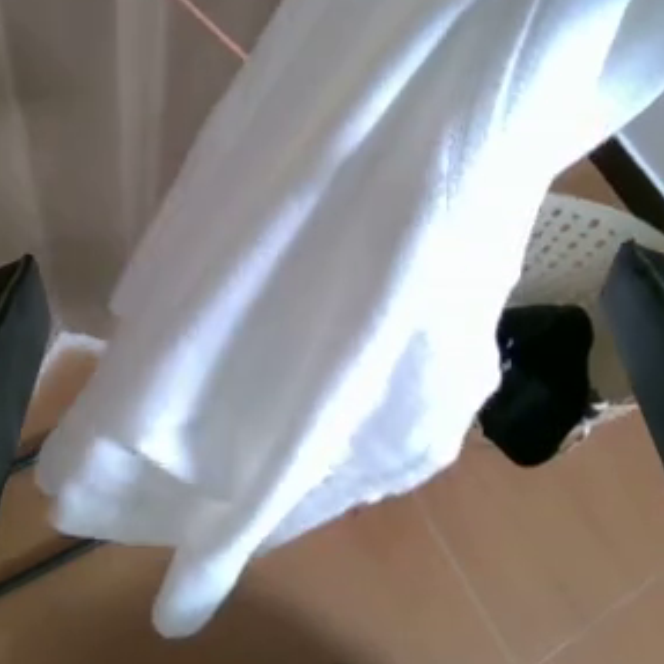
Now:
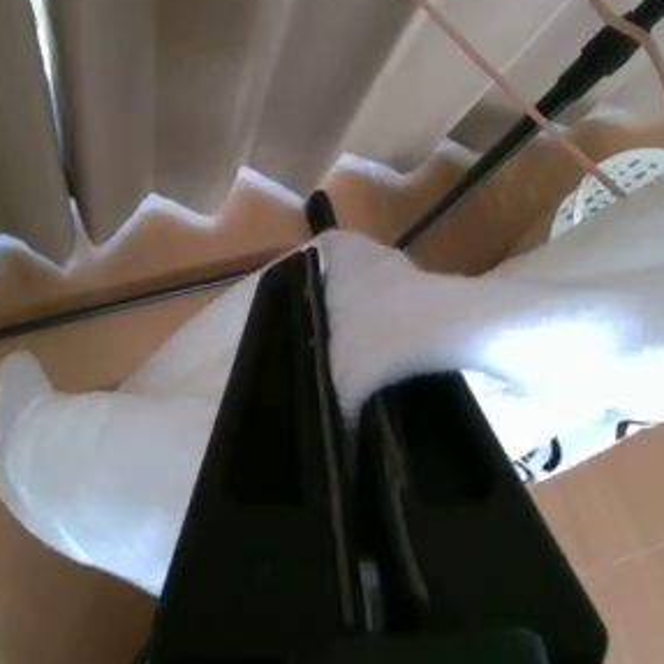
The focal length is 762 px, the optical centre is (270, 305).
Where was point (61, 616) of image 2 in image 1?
out of view
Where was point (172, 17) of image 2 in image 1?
[39, 149]
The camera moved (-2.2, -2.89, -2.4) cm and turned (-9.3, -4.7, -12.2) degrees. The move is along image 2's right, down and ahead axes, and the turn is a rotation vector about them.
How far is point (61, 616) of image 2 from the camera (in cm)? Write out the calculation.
Match in image 1: out of view, so can't triangulate
Depth by eye ≈ 113.3 cm
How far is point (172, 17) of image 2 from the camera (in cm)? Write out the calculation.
Match in image 1: (39, 149)
Lens distortion: small
With the camera's turn undone = (39, 149) rotated by (9.3, 4.7, 12.2) degrees = (148, -21)
Disparity in y = -21 - 17 = -38 px
Pixels from centre = -21 - 305 = -326 px
Depth = (focal length * move down - pixels from centre * move ahead) / disparity = (762 * (-2.89) - (-326) * (-2.4)) / (-38) = (-2202.18 - 782.4) / (-38) = -2984.58 / (-38) = 78.5 cm
